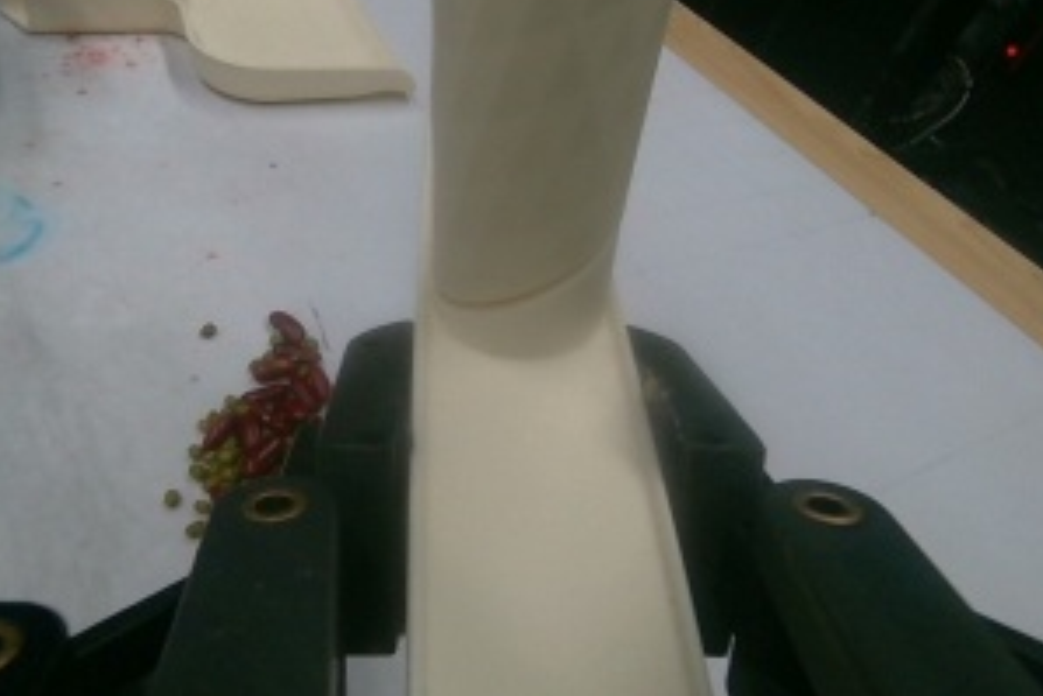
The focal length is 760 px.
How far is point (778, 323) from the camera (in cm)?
30.9
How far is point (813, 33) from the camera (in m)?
1.40
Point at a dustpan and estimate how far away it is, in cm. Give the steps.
Position in the image: (253, 1)
Edge pixels: (15, 22), (369, 22)
Size in pixels = 369 - 15 = 354 px
True size: about 17.6 cm
Distance from the camera = focal length * true size / size in pixels = 760 * 17.6 / 354 = 37.8 cm
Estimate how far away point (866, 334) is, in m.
0.31
